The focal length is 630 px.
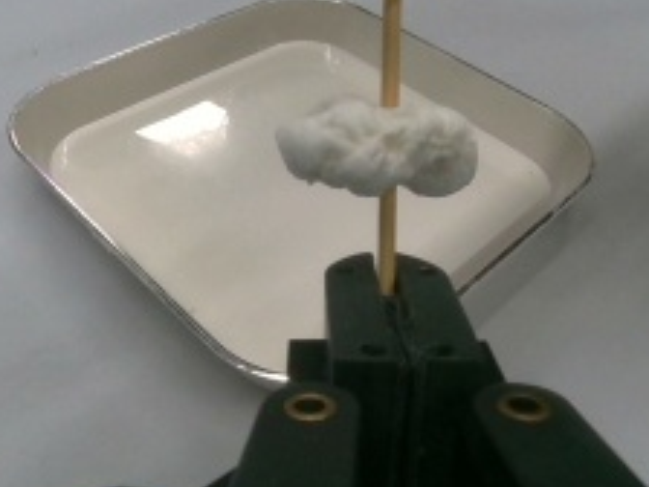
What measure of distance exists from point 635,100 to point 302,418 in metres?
0.254

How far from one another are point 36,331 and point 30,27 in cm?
16.3

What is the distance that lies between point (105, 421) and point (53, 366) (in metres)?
0.022

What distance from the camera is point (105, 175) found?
0.680ft

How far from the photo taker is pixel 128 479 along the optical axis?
14.0cm

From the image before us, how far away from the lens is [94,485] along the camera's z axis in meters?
0.138

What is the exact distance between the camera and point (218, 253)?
18.8cm

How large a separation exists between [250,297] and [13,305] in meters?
0.065

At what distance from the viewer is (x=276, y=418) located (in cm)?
7.0

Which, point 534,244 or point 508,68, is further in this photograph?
point 508,68

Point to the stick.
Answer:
[389,213]

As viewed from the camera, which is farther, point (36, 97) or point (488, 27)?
point (488, 27)

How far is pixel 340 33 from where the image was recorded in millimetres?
269

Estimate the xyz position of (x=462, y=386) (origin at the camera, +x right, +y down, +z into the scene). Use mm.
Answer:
(17, 18, 79)

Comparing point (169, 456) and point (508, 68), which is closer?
point (169, 456)

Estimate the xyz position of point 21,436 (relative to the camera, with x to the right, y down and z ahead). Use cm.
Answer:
(-7.2, 4.6, 14.5)

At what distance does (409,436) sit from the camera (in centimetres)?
8.1

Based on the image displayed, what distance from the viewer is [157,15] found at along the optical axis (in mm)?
285
